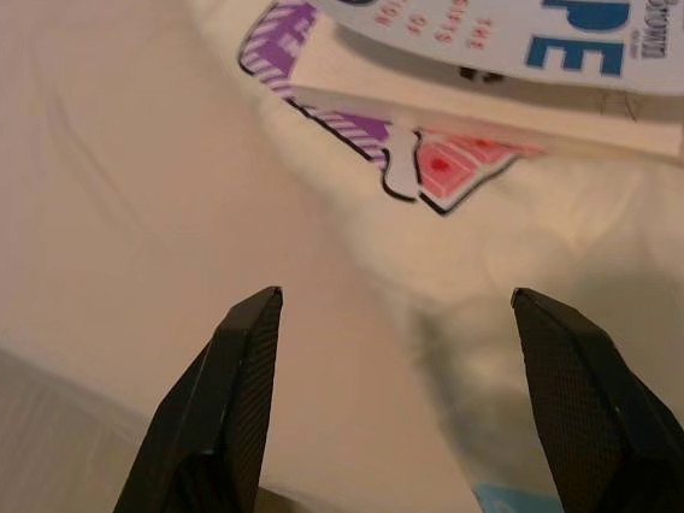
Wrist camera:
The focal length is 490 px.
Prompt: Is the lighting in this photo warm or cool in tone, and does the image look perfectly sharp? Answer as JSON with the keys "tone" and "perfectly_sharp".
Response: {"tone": "warm", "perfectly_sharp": false}

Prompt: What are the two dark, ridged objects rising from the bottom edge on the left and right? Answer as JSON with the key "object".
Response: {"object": "gripper fingers"}

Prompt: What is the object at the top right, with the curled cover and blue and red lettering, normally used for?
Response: It is normally used for reading.

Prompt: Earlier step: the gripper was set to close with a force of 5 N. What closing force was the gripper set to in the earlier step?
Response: The gripper was set to a closing force of 5 N.

Prompt: The book at pixel (511, 22) is how far from the camera? Tell me briefly.
Response: Somewhere near 0.230 meters.

